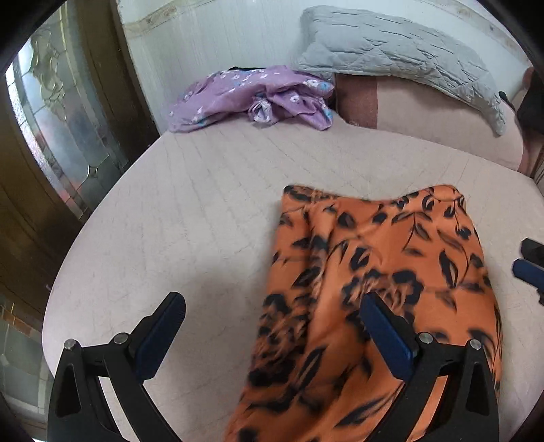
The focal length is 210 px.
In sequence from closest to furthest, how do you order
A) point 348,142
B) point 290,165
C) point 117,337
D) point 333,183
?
point 117,337, point 333,183, point 290,165, point 348,142

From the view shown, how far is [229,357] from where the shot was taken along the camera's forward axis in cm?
15.8

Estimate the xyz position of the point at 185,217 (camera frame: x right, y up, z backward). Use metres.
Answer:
(-0.123, 0.024, -0.282)

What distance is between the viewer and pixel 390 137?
15.79 inches

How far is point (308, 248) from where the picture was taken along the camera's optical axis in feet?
0.583

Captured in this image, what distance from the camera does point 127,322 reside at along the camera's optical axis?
7.20 inches

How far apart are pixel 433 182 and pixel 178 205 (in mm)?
437

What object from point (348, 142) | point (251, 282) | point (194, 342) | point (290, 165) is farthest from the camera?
point (348, 142)

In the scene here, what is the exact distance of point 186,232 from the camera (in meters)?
0.263

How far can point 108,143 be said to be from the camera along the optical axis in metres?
0.616

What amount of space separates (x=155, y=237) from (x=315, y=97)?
429mm

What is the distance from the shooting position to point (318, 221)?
7.19 inches

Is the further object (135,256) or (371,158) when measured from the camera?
(371,158)

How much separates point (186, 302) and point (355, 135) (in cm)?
45.3

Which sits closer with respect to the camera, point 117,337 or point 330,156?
point 117,337

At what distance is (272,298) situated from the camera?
6.26 inches

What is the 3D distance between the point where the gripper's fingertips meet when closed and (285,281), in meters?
0.036

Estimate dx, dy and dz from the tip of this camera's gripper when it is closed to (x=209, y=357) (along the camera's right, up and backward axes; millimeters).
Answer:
(-55, -77, -28)

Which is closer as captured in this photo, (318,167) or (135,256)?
(135,256)

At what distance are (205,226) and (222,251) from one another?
0.052 metres

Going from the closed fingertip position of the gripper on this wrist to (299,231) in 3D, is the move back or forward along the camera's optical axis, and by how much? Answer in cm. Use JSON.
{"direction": "forward", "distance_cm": 6.2}

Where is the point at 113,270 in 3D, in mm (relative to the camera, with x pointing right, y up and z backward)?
(-227, -53, -235)

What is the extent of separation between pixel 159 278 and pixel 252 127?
15.10 inches

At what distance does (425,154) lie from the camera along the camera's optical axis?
344 mm

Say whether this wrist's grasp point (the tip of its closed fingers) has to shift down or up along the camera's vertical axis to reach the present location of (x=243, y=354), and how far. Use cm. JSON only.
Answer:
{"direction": "down", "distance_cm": 7.0}

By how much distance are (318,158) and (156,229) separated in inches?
11.35

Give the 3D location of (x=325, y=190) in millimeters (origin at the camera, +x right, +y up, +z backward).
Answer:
(77, 61, -286)
